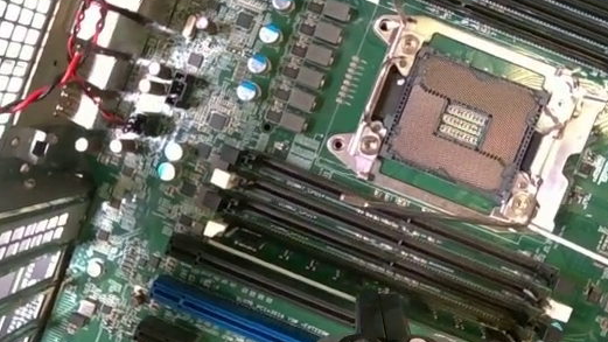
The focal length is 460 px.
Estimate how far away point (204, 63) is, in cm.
20.5
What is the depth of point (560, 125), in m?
0.196
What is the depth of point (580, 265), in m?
0.201
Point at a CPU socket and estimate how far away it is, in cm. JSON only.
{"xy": [497, 137], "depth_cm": 20.0}
